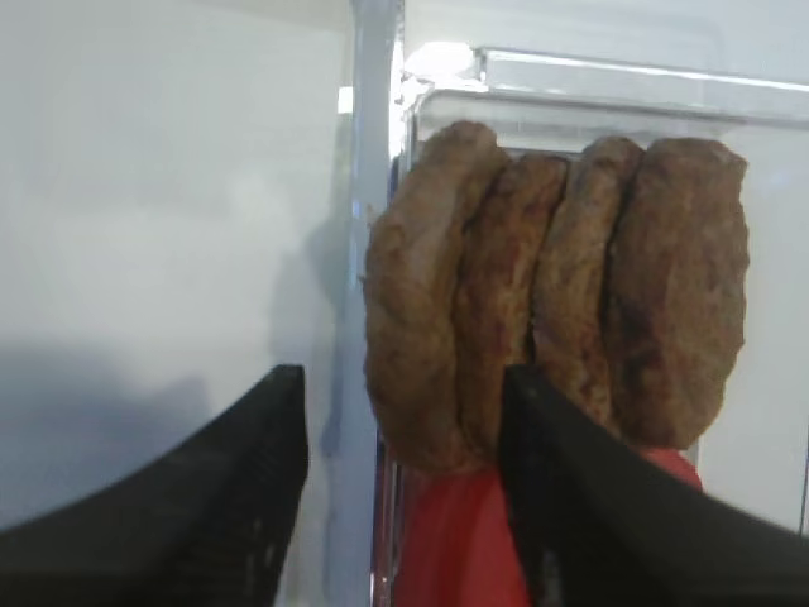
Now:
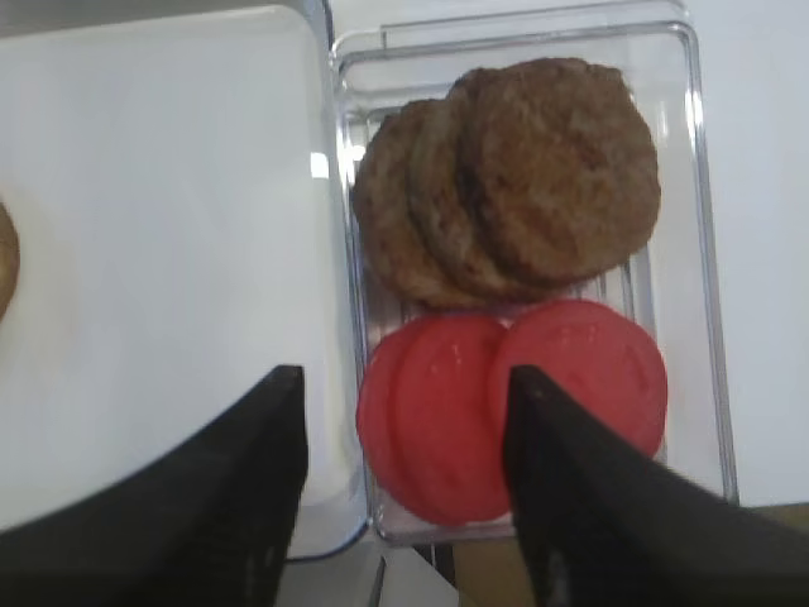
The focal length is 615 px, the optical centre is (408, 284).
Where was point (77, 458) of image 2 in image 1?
out of view
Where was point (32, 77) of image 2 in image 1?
out of view
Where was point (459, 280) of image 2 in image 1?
hidden
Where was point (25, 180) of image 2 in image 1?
out of view
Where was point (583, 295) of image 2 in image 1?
hidden
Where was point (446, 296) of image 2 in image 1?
hidden
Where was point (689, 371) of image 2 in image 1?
hidden
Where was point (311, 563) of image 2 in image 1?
out of view
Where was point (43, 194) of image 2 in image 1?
out of view
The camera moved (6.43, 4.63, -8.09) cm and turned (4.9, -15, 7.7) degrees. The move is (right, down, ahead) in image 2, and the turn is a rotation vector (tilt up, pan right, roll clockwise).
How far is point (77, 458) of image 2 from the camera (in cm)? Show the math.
Match in image 1: out of view, so can't triangulate
Depth by eye ≈ 27.8 cm
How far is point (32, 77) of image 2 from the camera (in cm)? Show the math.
Match in image 1: out of view, so can't triangulate
Depth by eye ≈ 28.0 cm
